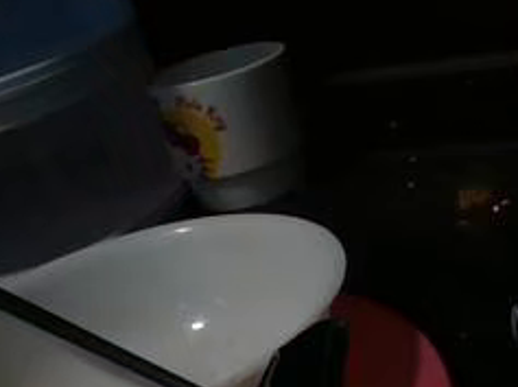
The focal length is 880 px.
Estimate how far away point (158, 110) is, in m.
0.509
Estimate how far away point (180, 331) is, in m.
0.340
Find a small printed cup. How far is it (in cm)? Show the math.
Pixel: (224, 99)
Edge pixels: (173, 143), (293, 113)
Span in the image = sqrt((293 - 173)^2 + (143 - 113)^2) = 124 px
True span ≈ 7.1 cm
Depth = focal length * true span / span in the image = 880 * 7.1 / 124 = 50.4 cm
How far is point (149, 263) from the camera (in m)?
0.357
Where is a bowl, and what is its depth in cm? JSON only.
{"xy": [208, 291], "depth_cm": 34.6}
